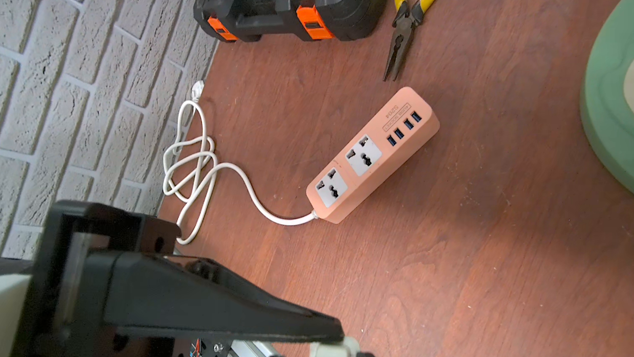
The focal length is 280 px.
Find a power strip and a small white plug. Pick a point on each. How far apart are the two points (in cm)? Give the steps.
Power strip: at (404, 124), depth ≈ 29.0 cm
Small white plug: at (326, 354), depth ≈ 9.0 cm
Offset in the image plane ≈ 15.0 cm
Depth offset = 29.0 - 9.0 = 20.0 cm
Distance = √(offset in the image plane² + depth offset²) = √(15.0² + 20.0²) = 25.0 cm
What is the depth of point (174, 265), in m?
0.099
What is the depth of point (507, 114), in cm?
26.3
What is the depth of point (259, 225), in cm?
42.7
